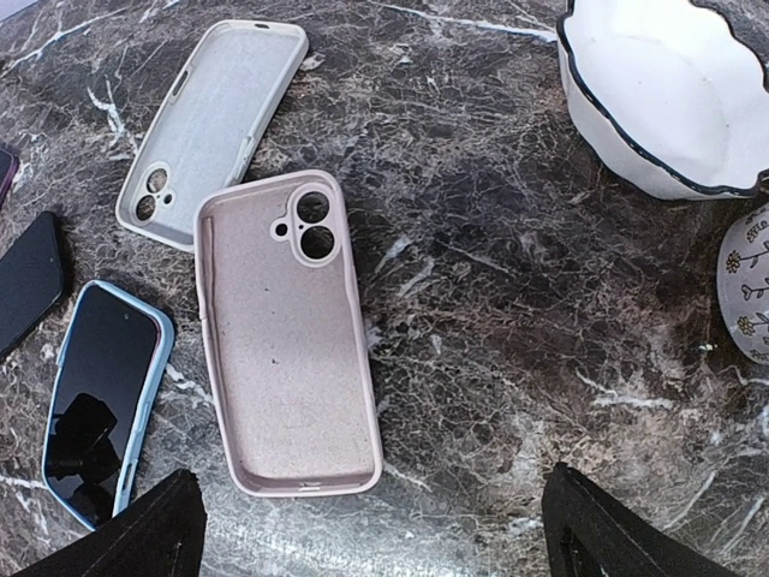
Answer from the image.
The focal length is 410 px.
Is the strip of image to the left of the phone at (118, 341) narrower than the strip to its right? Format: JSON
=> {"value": "yes"}
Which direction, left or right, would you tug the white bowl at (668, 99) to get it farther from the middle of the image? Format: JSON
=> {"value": "right"}
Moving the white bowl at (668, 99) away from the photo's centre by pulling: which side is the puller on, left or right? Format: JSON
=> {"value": "right"}
